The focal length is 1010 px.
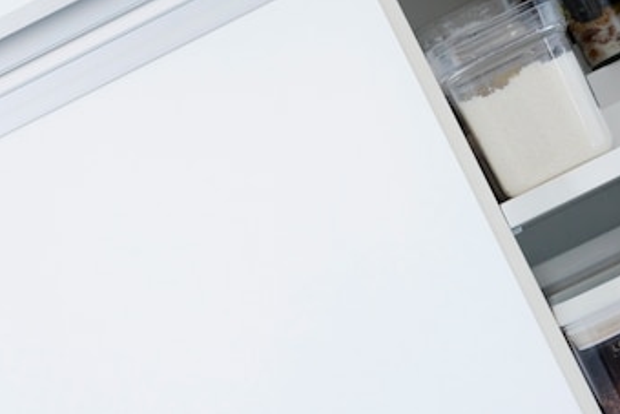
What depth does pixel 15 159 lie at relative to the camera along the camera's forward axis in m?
0.86

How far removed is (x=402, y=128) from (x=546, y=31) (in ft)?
0.50

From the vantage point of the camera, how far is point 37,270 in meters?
0.85

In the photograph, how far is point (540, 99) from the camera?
2.77 feet

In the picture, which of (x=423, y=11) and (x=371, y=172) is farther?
(x=423, y=11)

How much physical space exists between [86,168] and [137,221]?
62 millimetres

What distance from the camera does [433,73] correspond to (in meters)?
0.81

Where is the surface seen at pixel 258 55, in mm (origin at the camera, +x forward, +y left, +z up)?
(834, 42, 124)

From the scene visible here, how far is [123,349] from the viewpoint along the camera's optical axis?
842 mm

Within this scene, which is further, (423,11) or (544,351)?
(423,11)

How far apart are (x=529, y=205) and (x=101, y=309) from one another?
37 cm

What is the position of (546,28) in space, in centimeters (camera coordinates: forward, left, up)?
(84, -20, 15)

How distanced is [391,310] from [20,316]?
1.01ft

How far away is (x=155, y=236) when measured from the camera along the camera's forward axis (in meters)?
0.84

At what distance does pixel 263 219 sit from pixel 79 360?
0.19 meters

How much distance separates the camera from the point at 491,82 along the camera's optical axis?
86 centimetres

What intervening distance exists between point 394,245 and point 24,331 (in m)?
0.32

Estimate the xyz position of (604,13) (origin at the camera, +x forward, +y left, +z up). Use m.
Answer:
(1.03, -0.30, 0.20)

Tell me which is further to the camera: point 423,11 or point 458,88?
point 423,11

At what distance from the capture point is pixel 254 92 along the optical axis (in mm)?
833

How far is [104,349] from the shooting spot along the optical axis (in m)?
0.84
